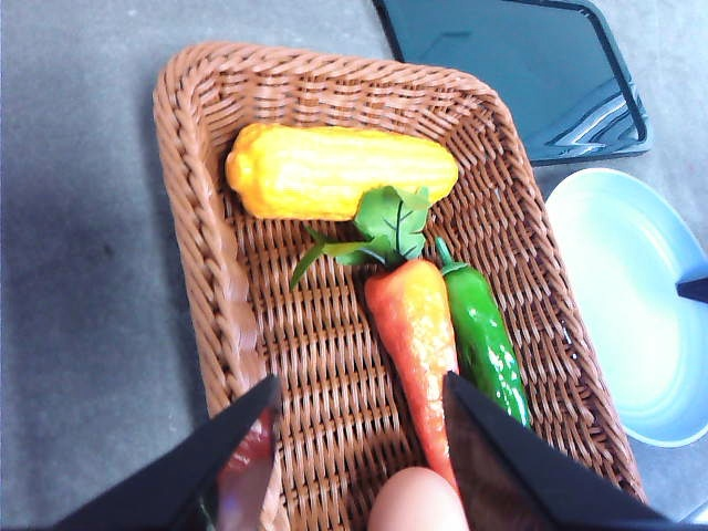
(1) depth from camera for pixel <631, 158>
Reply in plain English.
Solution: From the lens, pixel <631, 158> is about 46.2 centimeters away.
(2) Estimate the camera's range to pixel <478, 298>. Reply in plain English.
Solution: The camera is separated from pixel <478, 298> by 26.7 centimeters.
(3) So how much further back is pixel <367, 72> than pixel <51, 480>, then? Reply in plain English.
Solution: Along the optical axis, pixel <367, 72> is offset behind pixel <51, 480> by 5.8 centimeters.
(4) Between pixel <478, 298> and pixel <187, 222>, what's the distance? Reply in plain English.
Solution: The vector from pixel <478, 298> to pixel <187, 222> has a length of 15.3 centimeters.
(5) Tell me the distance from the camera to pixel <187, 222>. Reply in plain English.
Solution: Pixel <187, 222> sits 18.6 centimeters from the camera.
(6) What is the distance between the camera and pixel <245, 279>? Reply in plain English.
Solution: The distance between the camera and pixel <245, 279> comes out to 23.3 centimeters.
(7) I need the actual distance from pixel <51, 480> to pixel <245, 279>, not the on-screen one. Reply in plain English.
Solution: The distance from pixel <51, 480> to pixel <245, 279> is 10.8 centimeters.
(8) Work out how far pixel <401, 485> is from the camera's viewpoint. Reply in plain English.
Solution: Pixel <401, 485> is at a depth of 22.6 centimeters.
